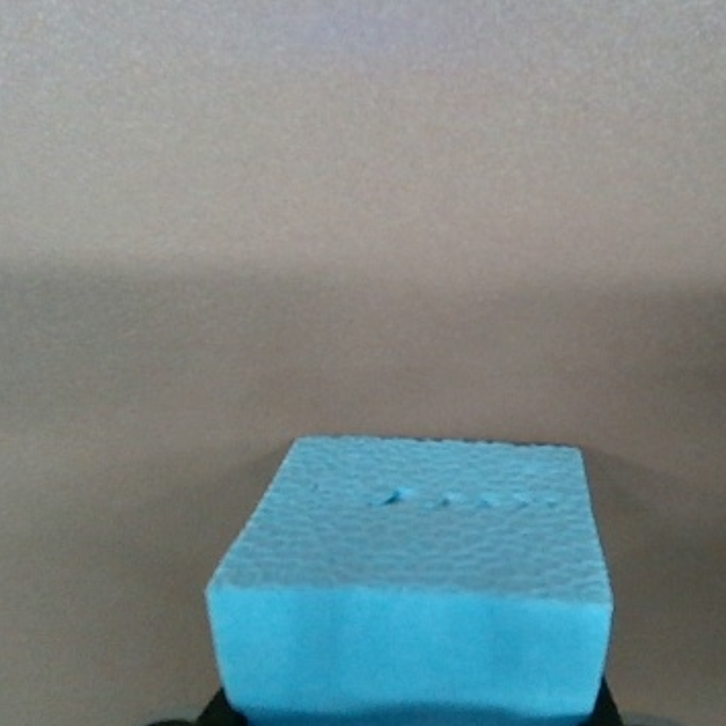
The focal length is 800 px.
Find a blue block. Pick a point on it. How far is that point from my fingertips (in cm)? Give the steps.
Where the fingertips would meet: at (424, 697), depth ≈ 16.4 cm
Blue block: at (412, 604), depth ≈ 11.4 cm
Forward = object depth − fingertip depth = 11.4 − 16.4 = -5.0 cm
Right of the fingertips ≈ 0.1 cm
Down from the fingertips ≈ -3.2 cm
Total distance = √(forward² + right² + down²) = √((-5.0)² + 0.1² + (-3.2)²) = 5.9 cm
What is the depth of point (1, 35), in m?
0.139
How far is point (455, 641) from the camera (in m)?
0.117
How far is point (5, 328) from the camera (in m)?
0.155
